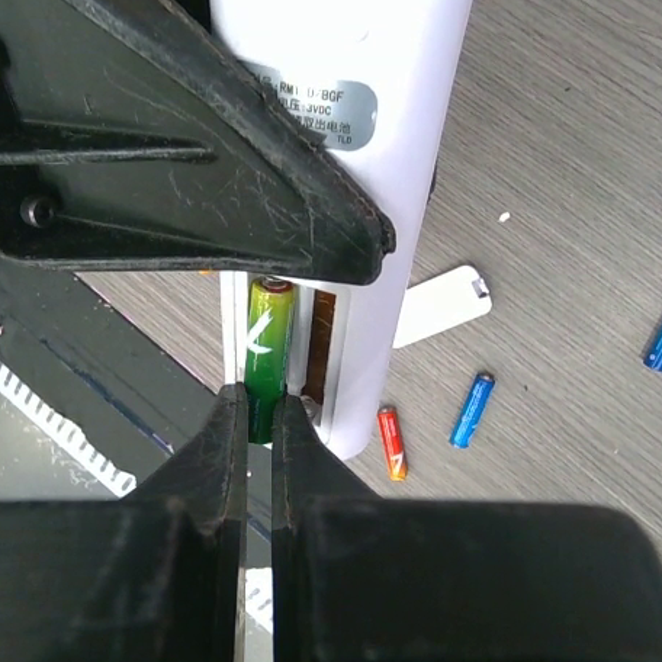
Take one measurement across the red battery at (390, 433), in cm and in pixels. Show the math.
Actual span ≈ 4.4 cm
Endpoints: (385, 407), (399, 479)
Span in pixels = √((399 - 385)² + (479 - 407)²) = 73 px
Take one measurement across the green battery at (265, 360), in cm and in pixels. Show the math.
Actual span ≈ 1.0 cm
Endpoints: (245, 359), (287, 362)
Span in pixels = √((287 - 245)² + (362 - 359)²) = 42 px
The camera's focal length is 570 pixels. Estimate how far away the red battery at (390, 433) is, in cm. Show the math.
Distance = focal length × actual span / span in pixels = 570 × 4.4 / 73 = 34.4 cm
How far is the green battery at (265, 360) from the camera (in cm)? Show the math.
Distance = focal length × actual span / span in pixels = 570 × 1.0 / 42 = 13.6 cm
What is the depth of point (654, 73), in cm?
23.7
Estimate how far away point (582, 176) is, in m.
0.257
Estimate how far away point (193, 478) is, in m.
0.086
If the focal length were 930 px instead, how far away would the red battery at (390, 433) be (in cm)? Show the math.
Distance = focal length × actual span / span in pixels = 930 × 4.4 / 73 = 56.1 cm
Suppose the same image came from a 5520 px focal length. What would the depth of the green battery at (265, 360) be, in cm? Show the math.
Distance = focal length × actual span / span in pixels = 5520 × 1.0 / 42 = 131.4 cm
